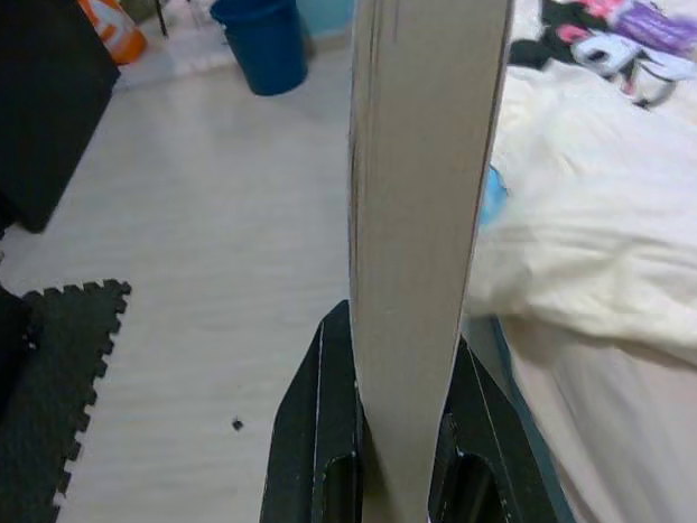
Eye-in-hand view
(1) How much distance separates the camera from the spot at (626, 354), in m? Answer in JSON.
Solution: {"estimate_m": 0.364}
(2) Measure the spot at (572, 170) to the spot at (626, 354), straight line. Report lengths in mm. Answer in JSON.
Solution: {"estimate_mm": 171}
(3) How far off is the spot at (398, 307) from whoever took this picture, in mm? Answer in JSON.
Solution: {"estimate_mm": 61}
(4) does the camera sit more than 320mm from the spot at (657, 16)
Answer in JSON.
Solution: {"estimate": true}
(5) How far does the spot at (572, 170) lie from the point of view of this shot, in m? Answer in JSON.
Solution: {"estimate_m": 0.427}
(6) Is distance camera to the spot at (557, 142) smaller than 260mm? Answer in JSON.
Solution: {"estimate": false}
